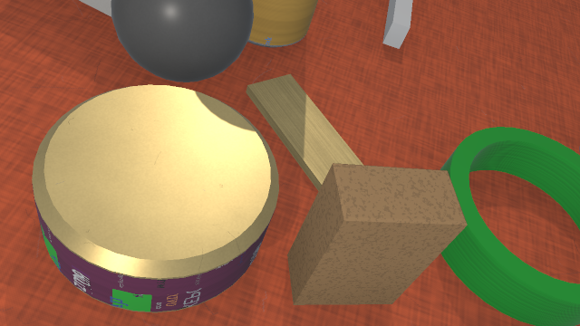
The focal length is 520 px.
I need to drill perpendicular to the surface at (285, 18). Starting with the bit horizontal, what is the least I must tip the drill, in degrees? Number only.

0

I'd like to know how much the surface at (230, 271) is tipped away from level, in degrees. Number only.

90

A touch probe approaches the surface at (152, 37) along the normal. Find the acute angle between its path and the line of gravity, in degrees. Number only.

77

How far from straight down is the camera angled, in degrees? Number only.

41

